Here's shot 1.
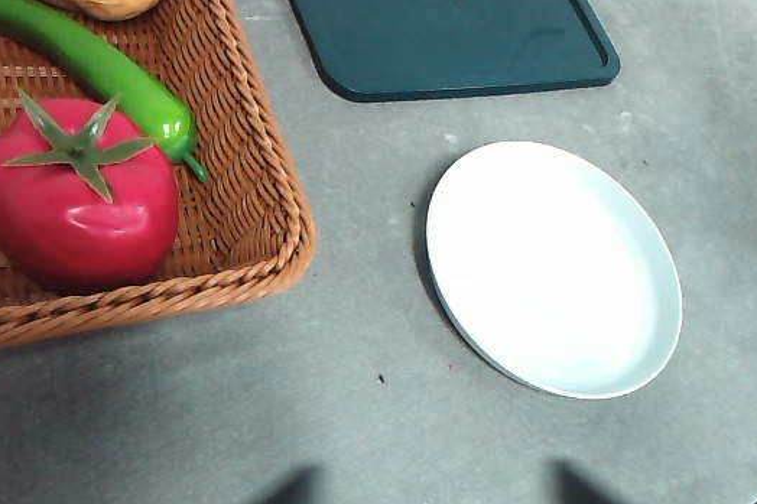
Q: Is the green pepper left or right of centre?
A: left
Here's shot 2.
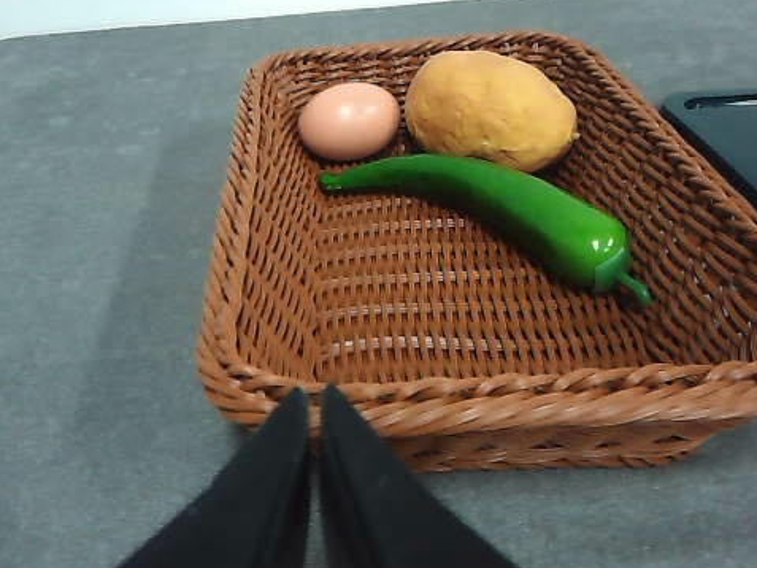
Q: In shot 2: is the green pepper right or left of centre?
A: right
